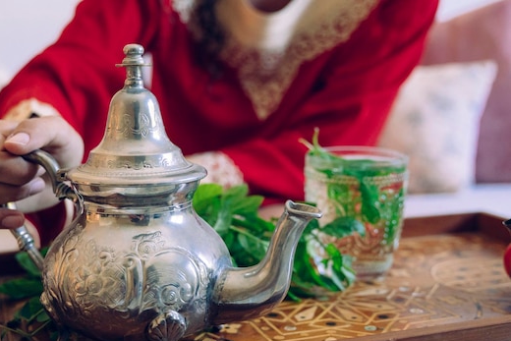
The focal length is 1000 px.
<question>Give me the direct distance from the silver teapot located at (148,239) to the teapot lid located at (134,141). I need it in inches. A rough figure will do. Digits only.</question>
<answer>3</answer>
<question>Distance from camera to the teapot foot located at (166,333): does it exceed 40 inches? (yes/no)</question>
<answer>No.</answer>
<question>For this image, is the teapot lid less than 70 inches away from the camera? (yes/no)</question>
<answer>Yes.</answer>
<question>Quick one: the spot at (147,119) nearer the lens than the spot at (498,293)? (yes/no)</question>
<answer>Yes.</answer>
